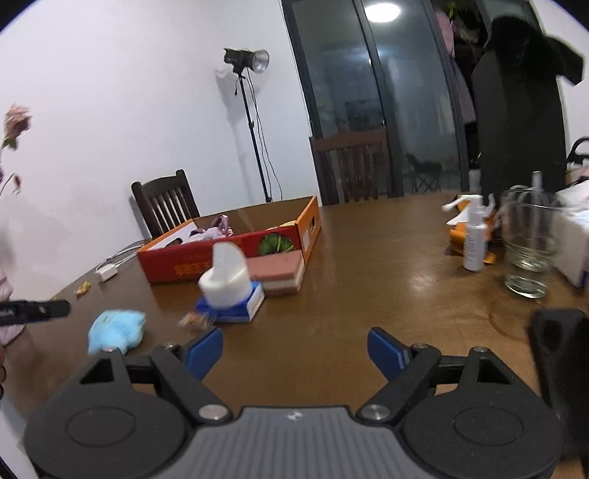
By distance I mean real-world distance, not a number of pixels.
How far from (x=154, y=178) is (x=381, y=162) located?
3.598 ft

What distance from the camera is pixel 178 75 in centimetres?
136.0

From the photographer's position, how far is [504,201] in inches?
9.61

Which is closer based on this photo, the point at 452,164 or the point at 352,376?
the point at 352,376

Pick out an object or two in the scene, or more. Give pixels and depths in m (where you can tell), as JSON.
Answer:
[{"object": "brown table", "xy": [369, 265], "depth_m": 0.380}, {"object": "glass", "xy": [529, 250]}]

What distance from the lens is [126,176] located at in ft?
3.253

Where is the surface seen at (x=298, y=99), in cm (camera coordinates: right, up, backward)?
(2.9, 104.5, -187.8)

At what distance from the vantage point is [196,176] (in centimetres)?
152.6

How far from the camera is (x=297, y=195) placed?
83.67 inches

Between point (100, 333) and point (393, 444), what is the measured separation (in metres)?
0.363

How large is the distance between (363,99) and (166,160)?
1499 millimetres

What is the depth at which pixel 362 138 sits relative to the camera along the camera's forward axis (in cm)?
124.8

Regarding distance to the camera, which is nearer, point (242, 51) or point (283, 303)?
point (283, 303)

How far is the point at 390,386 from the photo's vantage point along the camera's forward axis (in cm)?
6.4

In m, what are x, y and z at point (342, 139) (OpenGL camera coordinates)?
(0.232, 0.498, -1.291)

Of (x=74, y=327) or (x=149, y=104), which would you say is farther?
(x=149, y=104)

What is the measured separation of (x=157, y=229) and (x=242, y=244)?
79.7cm

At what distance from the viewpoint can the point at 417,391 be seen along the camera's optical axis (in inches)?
2.45
